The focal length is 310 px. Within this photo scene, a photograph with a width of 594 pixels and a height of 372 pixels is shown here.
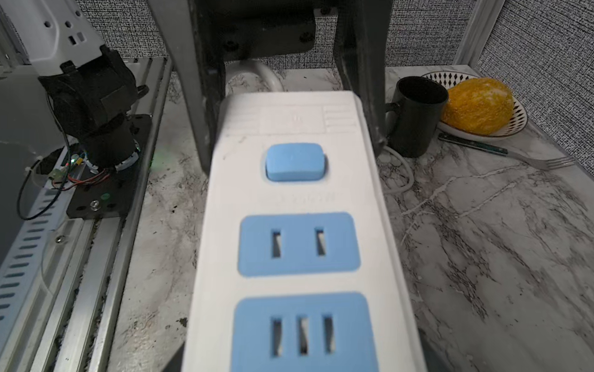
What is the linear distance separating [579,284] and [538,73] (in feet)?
1.377

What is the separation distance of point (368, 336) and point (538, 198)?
563mm

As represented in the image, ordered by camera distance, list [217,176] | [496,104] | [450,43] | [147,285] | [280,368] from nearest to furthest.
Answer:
[280,368], [217,176], [147,285], [496,104], [450,43]

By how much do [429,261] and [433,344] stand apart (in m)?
0.101

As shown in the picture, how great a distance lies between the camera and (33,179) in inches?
17.94

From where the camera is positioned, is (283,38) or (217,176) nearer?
(217,176)

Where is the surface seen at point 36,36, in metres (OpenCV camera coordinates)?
(-0.267, -0.144, 0.326)

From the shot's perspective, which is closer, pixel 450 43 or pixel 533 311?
pixel 533 311

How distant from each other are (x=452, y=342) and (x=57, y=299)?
430 millimetres

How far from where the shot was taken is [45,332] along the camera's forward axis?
0.325m

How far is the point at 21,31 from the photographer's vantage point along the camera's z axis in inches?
12.92

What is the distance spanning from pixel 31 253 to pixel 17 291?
0.045 m

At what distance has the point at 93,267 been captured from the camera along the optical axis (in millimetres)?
376

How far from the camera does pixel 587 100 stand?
521 millimetres

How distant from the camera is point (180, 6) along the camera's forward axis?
0.390 feet

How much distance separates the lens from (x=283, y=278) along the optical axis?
0.084 m

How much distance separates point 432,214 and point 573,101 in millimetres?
370

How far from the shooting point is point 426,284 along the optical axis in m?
0.382

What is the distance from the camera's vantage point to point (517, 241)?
432mm

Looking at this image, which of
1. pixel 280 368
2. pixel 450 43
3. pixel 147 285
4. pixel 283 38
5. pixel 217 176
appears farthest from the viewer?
pixel 450 43

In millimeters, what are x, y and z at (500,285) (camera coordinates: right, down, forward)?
(259, 117, 387)

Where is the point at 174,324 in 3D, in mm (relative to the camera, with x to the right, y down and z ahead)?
(-127, 134, 335)

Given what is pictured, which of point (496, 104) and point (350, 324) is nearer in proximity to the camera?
point (350, 324)
